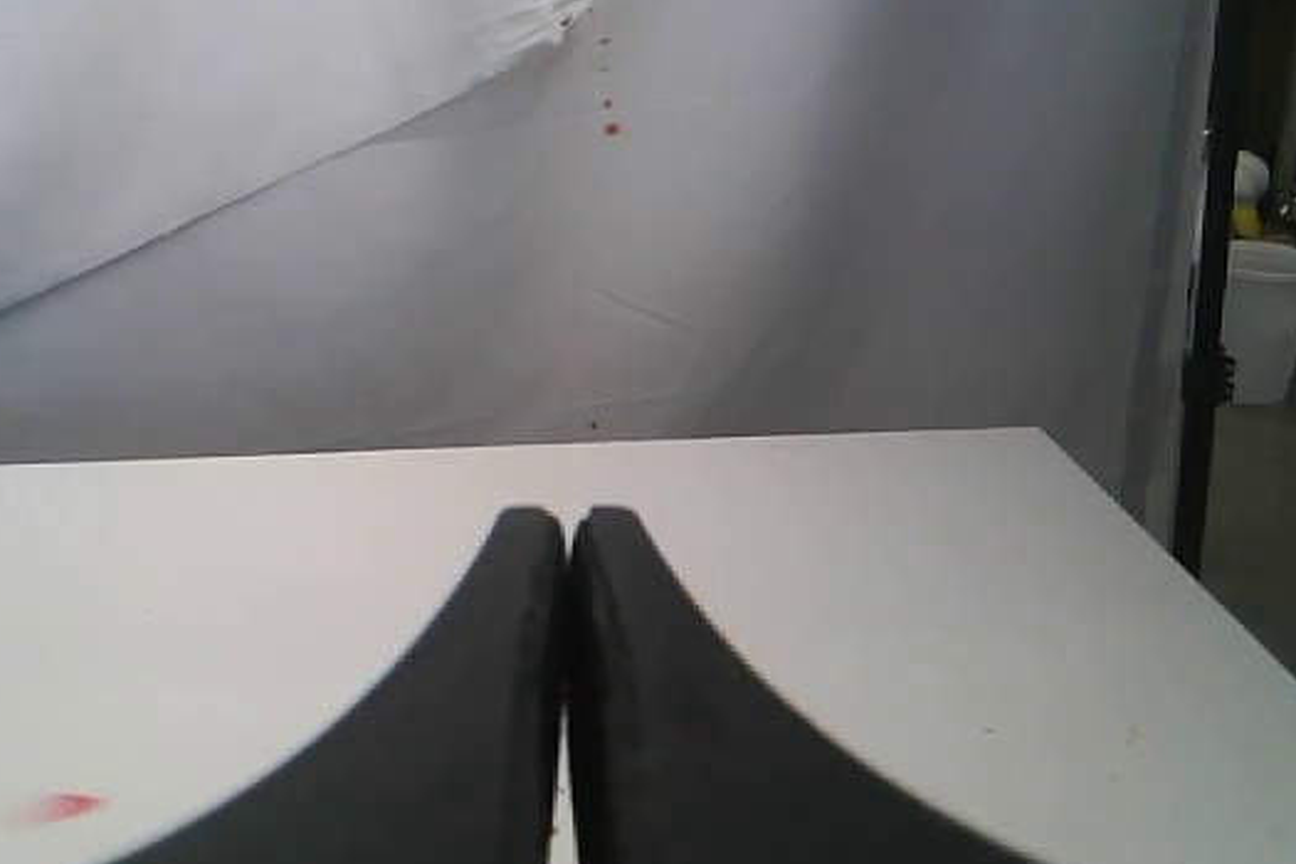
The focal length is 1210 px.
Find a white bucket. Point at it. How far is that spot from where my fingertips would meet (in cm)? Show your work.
Where the fingertips would meet: pixel (567, 659), depth ≈ 12.0 cm
White bucket: pixel (1275, 280), depth ≈ 239.1 cm
Forward = object depth - fingertip depth = 239.1 - 12.0 = 227.1 cm
Right of the fingertips ≈ 140.6 cm
Down from the fingertips ≈ -10.8 cm
Distance = sqrt(forward^2 + right^2 + down^2) = sqrt(227.1^2 + 140.6^2 + (-10.8)^2) = 267.3 cm
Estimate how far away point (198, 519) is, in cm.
63.5
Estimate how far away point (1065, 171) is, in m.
0.970
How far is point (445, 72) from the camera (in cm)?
91.1
